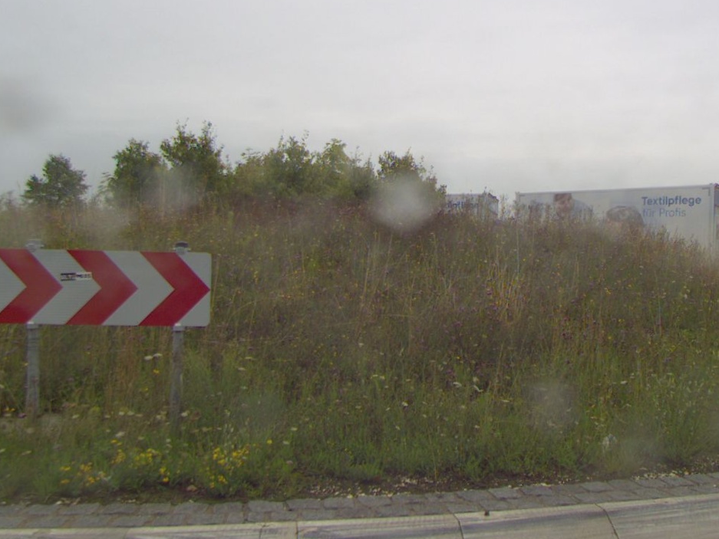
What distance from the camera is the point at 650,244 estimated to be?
37.8 feet

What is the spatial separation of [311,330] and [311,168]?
6381 mm

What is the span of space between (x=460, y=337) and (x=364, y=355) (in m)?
1.05

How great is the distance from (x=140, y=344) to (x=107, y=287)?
6.01 feet

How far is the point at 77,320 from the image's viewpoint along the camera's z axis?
5299 mm

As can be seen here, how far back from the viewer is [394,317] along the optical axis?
6.74m

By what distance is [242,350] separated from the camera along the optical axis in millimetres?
5665

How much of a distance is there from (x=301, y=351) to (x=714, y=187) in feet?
66.7

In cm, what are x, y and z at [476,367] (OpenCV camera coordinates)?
(98, 79, 635)

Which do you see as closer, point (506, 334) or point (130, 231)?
point (130, 231)

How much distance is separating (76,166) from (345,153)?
32497mm

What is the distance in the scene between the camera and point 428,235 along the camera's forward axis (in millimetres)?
9783

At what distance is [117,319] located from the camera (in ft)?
17.5

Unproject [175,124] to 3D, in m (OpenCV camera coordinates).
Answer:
(-3.27, -2.48, 13.45)

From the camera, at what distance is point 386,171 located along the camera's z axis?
15.9 metres

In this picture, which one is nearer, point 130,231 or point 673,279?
point 130,231

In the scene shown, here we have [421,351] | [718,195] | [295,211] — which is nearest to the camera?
[421,351]

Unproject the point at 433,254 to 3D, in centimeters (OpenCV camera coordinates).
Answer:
(91, -18, 922)

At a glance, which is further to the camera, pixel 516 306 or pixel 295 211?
pixel 295 211

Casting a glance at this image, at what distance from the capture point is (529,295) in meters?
8.23

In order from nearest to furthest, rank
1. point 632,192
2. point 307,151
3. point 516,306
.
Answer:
point 516,306, point 307,151, point 632,192

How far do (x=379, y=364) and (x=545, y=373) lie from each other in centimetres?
132

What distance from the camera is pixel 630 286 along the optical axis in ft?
30.6
